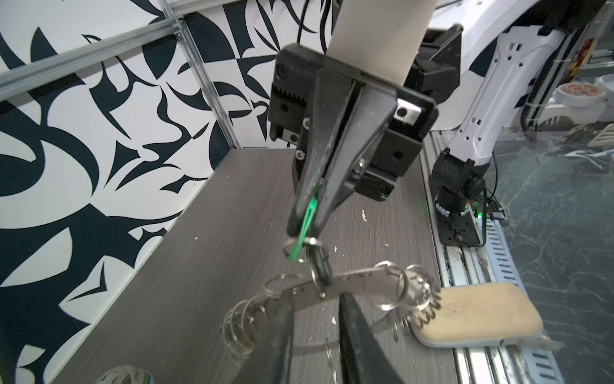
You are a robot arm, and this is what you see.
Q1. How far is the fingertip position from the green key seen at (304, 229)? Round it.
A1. 4 centimeters

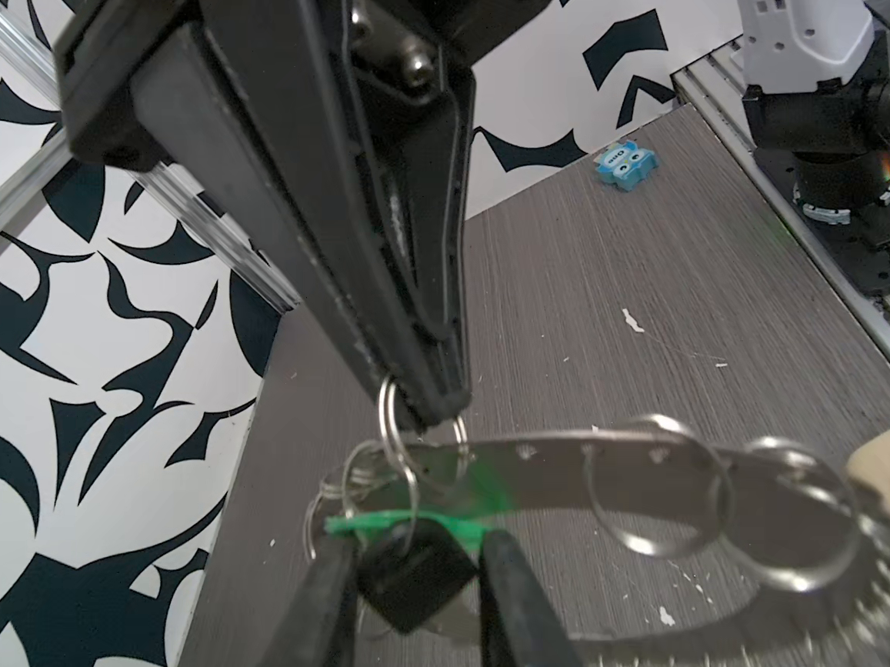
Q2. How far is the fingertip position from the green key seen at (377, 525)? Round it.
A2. 1 centimeter

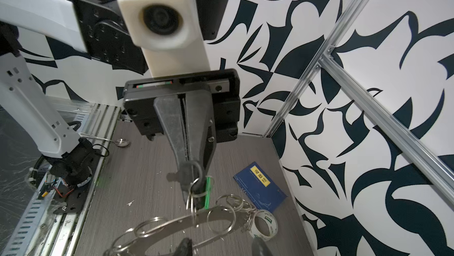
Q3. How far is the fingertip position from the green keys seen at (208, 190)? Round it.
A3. 4 centimeters

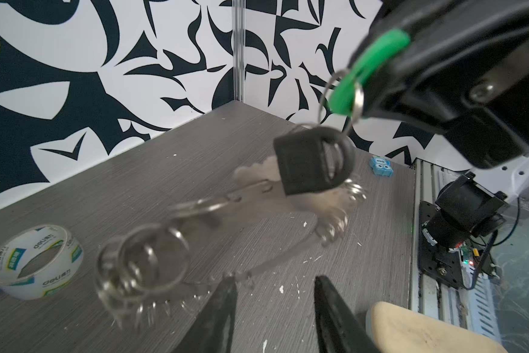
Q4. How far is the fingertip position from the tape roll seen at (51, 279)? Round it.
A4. 38 centimeters

